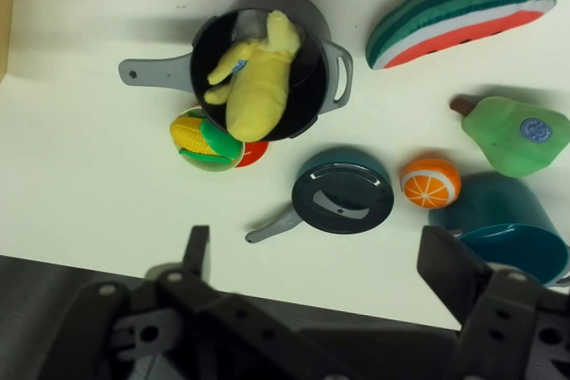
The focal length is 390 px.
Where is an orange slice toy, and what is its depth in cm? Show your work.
Pixel: (429, 182)
Endpoints: (426, 157), (435, 208)
Size in pixels = √((435 - 426)² + (208 - 157)²) = 52 px
Real size ≈ 5.4 cm
Depth = focal length · real size / size in pixels = 390 · 5.4 / 52 = 40.5 cm
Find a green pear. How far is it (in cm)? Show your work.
Pixel: (515, 134)
Endpoints: (498, 172), (516, 102)
Size in pixels = √((516 - 498)² + (172 - 102)²) = 72 px
Real size ≈ 6.3 cm
Depth = focal length · real size / size in pixels = 390 · 6.3 / 72 = 34.1 cm
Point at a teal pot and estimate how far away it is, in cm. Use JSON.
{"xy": [515, 248], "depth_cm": 41.4}
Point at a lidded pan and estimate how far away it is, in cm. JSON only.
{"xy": [340, 200], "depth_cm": 44.0}
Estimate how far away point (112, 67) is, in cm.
42.3
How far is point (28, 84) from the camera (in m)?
0.461
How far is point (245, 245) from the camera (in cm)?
57.9
